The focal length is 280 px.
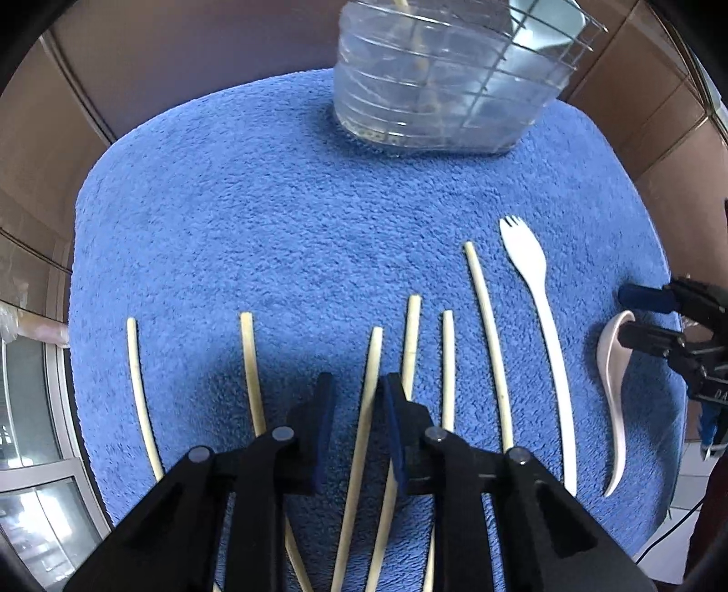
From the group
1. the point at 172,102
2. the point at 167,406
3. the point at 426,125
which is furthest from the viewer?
the point at 172,102

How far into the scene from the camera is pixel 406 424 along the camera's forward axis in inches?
3.30

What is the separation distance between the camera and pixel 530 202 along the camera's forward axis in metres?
0.160

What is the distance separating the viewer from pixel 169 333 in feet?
0.397

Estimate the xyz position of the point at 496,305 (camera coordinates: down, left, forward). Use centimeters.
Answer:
(-0.1, -7.4, 14.0)

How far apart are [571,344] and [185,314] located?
226mm

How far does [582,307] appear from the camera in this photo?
0.480 ft

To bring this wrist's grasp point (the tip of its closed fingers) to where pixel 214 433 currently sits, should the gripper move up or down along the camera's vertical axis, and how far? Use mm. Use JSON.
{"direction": "down", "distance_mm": 27}

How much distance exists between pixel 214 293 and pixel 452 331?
0.396ft

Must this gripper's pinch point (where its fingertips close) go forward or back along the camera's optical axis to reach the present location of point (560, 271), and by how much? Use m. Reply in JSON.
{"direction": "forward", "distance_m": 0.020}

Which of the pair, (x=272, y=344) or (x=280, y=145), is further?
(x=280, y=145)

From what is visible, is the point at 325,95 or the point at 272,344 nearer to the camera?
the point at 272,344

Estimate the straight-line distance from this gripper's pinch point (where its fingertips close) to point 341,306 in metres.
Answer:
0.036

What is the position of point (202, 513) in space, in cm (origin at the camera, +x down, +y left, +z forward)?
(4.9, 3.7, 4.4)

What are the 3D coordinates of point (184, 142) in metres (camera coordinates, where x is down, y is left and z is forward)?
(-0.120, 0.128, 0.148)

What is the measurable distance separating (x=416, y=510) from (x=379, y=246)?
137mm

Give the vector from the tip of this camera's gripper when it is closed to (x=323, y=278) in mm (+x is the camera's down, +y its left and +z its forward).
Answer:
(-48, 18, 4)

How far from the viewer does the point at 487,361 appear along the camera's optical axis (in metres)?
0.132

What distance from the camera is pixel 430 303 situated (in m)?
0.136

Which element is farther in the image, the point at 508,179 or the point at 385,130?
the point at 508,179

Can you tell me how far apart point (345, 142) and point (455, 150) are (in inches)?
2.82

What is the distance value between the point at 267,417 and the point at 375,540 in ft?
0.280

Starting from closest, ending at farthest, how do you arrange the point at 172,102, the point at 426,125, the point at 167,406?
1. the point at 167,406
2. the point at 426,125
3. the point at 172,102

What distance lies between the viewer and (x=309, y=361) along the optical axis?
0.411ft

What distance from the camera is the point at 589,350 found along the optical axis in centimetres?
14.0

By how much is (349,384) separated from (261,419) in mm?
44

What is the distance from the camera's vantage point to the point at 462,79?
10.0 centimetres
